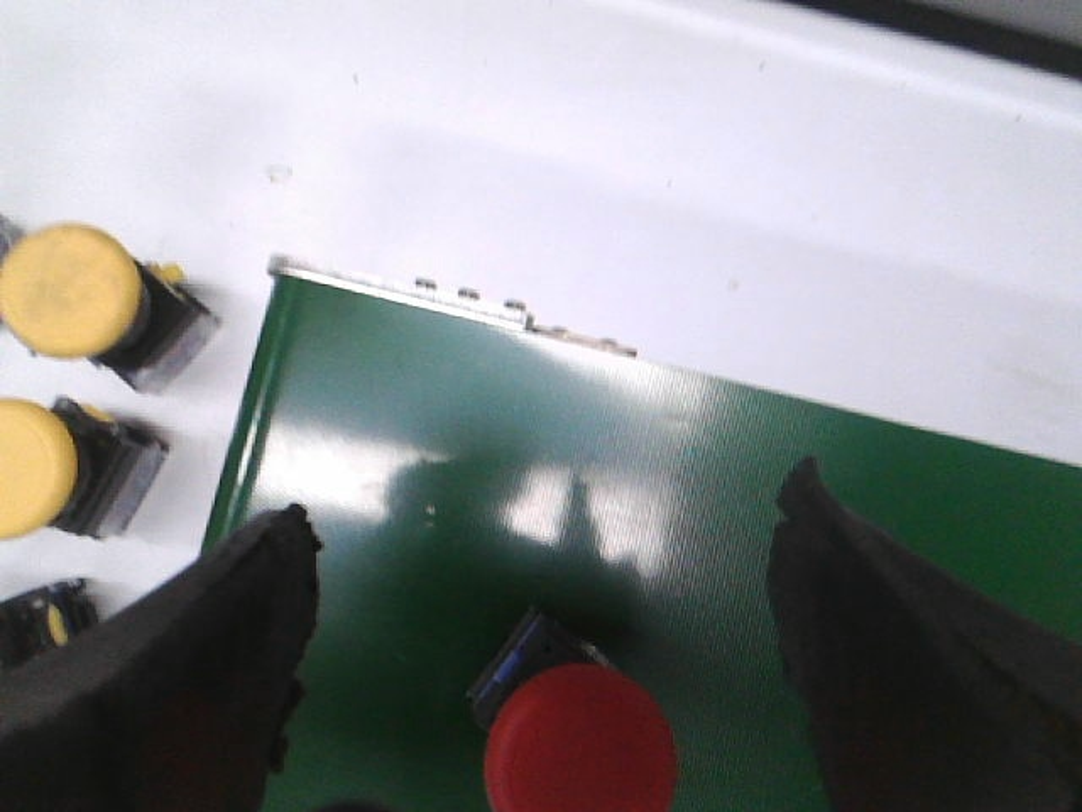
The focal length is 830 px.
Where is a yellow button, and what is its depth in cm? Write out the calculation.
Position in the image: (70, 279)
Endpoints: (71, 224), (71, 356)
Size in pixels = 356 − 224 = 132 px
True size ≈ 3.7 cm
Distance = focal length × true size / size in pixels = 830 × 3.7 / 132 = 23.3 cm
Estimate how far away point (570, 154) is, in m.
0.327
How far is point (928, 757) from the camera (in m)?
0.085
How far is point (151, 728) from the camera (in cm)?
8.0
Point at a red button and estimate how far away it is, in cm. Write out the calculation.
Position in the image: (580, 740)
Endpoints: (489, 738), (672, 738)
Size in pixels = 672 − 489 = 183 px
True size ≈ 3.4 cm
Distance = focal length × true size / size in pixels = 830 × 3.4 / 183 = 15.4 cm
